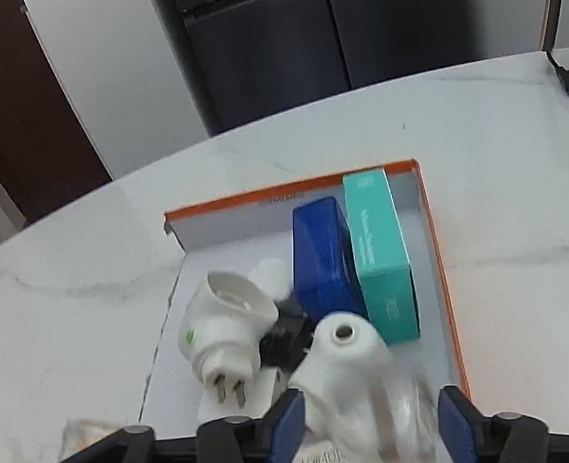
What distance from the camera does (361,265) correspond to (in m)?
0.247

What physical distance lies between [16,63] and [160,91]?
120.9cm

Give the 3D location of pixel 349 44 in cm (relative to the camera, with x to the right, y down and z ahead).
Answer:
(16.8, -54.0, 125.0)

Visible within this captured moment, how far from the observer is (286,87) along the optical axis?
131.0 centimetres

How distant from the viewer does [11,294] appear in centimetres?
51.7

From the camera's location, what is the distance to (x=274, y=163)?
508 millimetres

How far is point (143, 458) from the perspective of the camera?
0.080 meters

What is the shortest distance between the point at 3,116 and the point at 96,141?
116.7 cm

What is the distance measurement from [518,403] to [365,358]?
3.77 inches

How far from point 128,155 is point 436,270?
1237 millimetres

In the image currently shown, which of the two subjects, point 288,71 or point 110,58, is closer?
point 110,58

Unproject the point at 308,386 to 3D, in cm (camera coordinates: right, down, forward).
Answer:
(1.1, 7.7, 22.2)

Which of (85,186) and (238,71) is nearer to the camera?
(238,71)

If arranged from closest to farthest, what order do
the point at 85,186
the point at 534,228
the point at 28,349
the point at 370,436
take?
the point at 370,436
the point at 534,228
the point at 28,349
the point at 85,186

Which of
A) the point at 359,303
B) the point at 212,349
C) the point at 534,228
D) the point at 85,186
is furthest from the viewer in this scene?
the point at 85,186

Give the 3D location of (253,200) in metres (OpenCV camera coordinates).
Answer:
(-0.026, -0.026, 0.387)

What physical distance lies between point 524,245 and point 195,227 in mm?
274

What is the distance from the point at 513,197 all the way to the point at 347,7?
1.027 metres

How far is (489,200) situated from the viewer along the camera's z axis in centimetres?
35.5

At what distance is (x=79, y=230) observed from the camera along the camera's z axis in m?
0.564

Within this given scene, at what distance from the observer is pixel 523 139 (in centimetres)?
40.7

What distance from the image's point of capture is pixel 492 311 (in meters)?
0.275

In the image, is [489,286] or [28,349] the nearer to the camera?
[489,286]
